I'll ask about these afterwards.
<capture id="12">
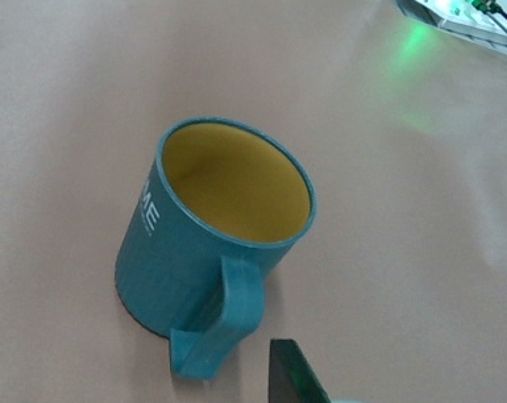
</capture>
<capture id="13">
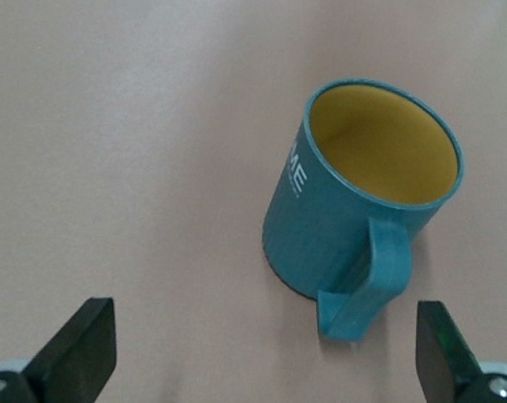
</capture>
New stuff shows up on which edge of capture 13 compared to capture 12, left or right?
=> left
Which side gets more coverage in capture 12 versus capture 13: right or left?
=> right
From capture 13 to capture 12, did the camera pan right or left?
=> right
